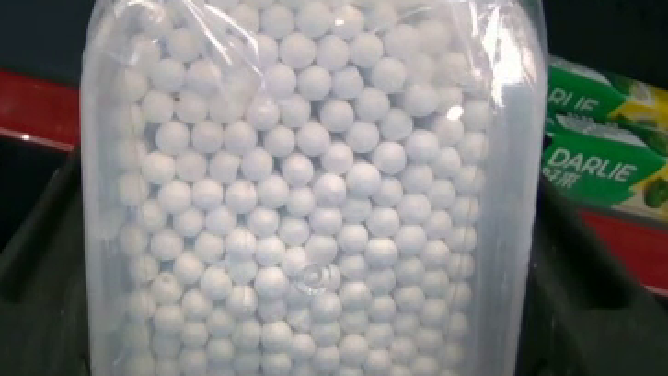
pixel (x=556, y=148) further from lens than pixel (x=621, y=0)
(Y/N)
N

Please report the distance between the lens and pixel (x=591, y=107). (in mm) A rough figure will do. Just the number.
435

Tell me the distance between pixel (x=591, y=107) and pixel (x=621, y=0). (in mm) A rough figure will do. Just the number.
251

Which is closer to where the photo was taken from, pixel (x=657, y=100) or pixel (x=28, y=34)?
pixel (x=28, y=34)

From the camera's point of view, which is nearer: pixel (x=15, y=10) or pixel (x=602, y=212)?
pixel (x=15, y=10)

